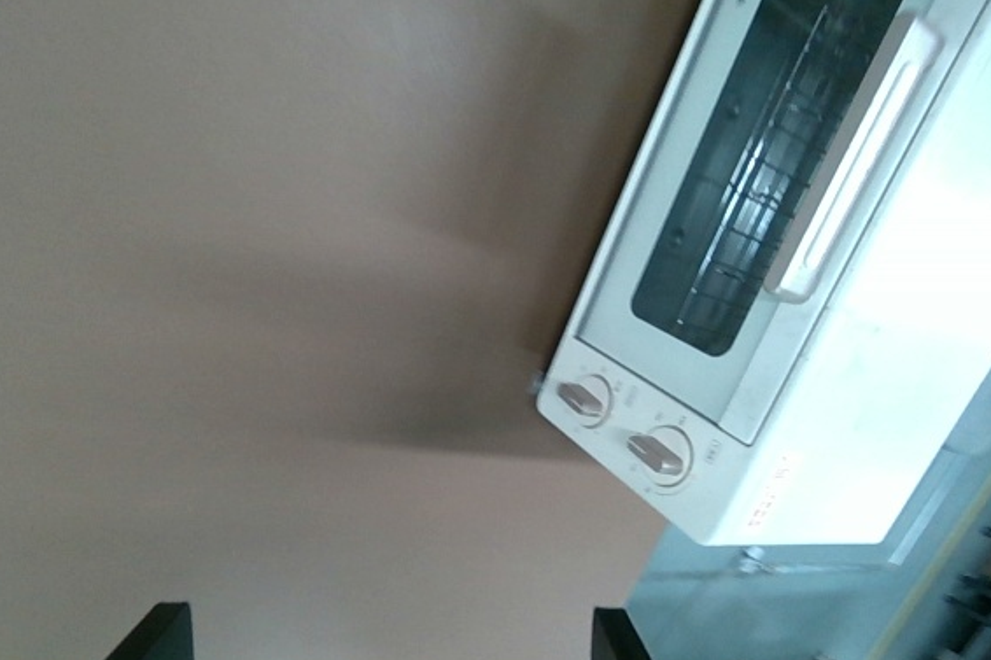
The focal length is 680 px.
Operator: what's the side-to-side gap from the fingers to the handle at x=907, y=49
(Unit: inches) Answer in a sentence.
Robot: For the fingers to line up with the handle at x=907, y=49, the hand should shift 8.6 in right.
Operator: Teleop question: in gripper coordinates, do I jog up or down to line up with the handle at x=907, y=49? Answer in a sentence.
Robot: To aim directly at the handle at x=907, y=49, the end effector must shift, in its own frame, up.
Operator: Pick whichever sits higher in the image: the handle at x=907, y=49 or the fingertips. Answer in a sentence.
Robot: The handle at x=907, y=49 is higher in the image.
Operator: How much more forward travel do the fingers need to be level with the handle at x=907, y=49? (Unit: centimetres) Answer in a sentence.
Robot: Moving straight along its axis, the tool tip reaches the level of the handle at x=907, y=49 after 17.5 cm.
